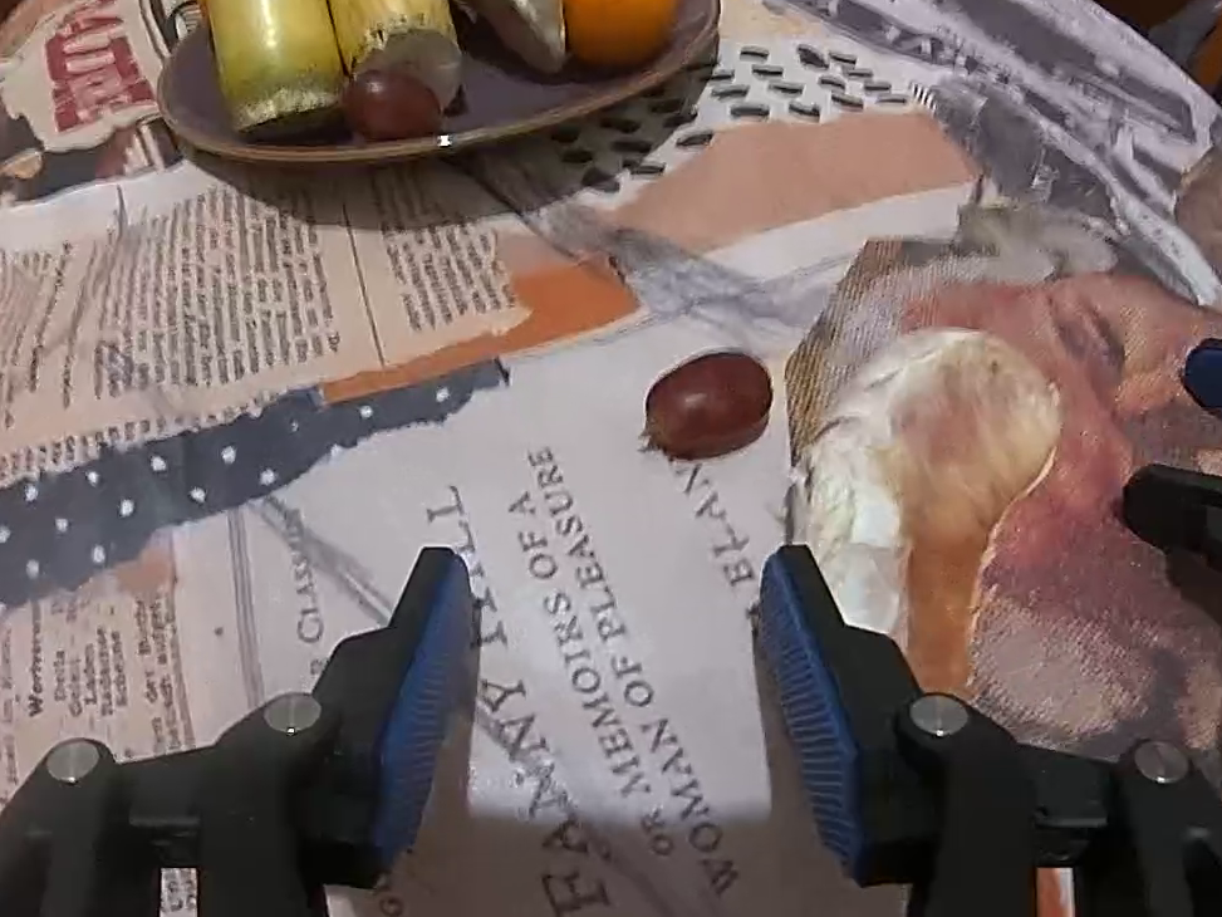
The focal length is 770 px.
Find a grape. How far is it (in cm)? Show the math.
Position in the image: (707, 401)
Endpoints: (644, 422), (772, 390)
Size in pixels = sqrt((772 - 644)^2 + (422 - 390)^2) = 132 px
Physical size ≈ 2.7 cm
Depth = focal length * physical size / size in pixels = 770 * 2.7 / 132 = 15.8 cm
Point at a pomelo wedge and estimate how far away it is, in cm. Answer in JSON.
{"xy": [921, 461], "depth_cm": 13.6}
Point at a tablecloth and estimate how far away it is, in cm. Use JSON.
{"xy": [117, 342], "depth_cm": 16.1}
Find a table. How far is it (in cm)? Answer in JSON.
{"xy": [243, 342], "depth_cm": 16.8}
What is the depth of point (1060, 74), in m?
0.293
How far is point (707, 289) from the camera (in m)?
0.186
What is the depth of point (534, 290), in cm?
18.7
